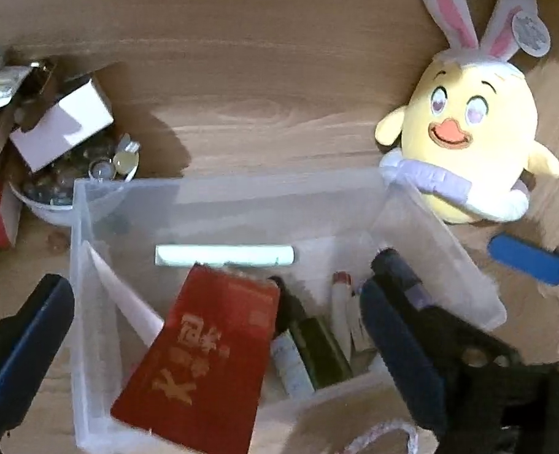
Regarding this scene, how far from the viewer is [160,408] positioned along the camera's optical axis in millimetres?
129

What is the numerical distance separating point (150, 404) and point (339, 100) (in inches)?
13.83

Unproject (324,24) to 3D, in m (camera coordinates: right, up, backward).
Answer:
(0.049, 0.188, -0.317)

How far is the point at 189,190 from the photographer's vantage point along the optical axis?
24.7 centimetres

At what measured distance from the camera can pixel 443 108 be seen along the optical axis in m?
0.337

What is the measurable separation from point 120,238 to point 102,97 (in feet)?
0.343

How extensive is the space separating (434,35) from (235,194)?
0.304 metres

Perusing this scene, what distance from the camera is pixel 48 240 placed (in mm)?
266

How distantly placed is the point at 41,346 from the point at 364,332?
225 mm

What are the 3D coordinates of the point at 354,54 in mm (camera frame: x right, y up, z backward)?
(82, 173, -353)

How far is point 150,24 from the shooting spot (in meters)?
0.259

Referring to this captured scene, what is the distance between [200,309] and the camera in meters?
0.192

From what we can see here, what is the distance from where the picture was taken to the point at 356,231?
0.357 meters

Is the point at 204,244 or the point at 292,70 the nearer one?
the point at 204,244

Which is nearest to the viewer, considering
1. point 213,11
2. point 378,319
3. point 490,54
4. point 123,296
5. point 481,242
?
point 378,319

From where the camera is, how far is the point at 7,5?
0.635ft

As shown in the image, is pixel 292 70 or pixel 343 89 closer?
pixel 292 70

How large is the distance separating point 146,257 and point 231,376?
14.6cm

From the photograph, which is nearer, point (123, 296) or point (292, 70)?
point (123, 296)

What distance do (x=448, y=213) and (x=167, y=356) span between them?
0.304 m

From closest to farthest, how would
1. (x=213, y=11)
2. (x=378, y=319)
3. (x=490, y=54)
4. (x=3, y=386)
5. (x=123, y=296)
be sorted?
(x=3, y=386) → (x=378, y=319) → (x=123, y=296) → (x=213, y=11) → (x=490, y=54)

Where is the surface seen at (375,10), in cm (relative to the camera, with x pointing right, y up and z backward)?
(10.5, 20.9, -32.4)

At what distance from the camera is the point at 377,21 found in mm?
334
